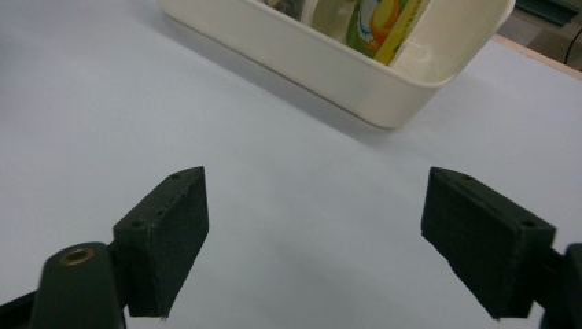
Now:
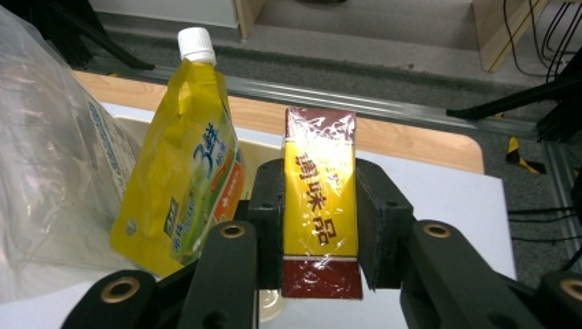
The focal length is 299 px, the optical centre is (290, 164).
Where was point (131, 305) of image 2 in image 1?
on the gripper
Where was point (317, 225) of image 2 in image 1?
out of view
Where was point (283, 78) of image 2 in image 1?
hidden
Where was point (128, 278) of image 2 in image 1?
on the gripper
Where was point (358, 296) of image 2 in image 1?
on the gripper
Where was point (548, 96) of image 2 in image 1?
out of view
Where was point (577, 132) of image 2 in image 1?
out of view
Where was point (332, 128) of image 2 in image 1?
out of view
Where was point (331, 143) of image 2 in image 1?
out of view
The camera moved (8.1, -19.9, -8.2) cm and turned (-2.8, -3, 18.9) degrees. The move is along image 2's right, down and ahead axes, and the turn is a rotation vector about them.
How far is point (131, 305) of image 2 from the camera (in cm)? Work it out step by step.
Match in image 1: it moves with the camera, so can't triangulate
Depth ≈ 5.2 cm
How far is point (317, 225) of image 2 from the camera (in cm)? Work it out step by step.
Match in image 1: out of view, so can't triangulate
Depth ≈ 9.0 cm
